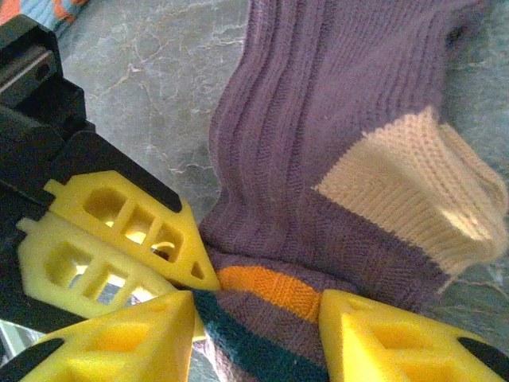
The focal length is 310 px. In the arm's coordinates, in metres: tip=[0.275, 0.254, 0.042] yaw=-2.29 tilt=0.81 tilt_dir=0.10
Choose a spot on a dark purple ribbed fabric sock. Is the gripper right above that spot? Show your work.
Dark purple ribbed fabric sock: at (354, 192)
Spot straight below the gripper: (258, 305)
Gap right in the image ≈ 0.026 m
Gap up in the image ≈ 0.034 m
Image right, in the arm's axes = (cos(yaw), sin(yaw)) = (cos(-2.29), sin(-2.29)) = (-0.659, -0.752)
Image up, in the arm's axes = (-sin(yaw), cos(yaw)) = (0.752, -0.659)
Move = gap right · image right + gap up · image up = 0.026 · (-0.659, -0.752) + 0.034 · (0.752, -0.659) = (0.008, -0.042) m
Target = tip + move = (0.275, 0.254) + (0.008, -0.042) = (0.283, 0.212) m
Distance to move = √(0.008² + (-0.042)²) = 0.043 m
Lined up (within 0.02 m)? 0.043 ≥ 0.02, so no
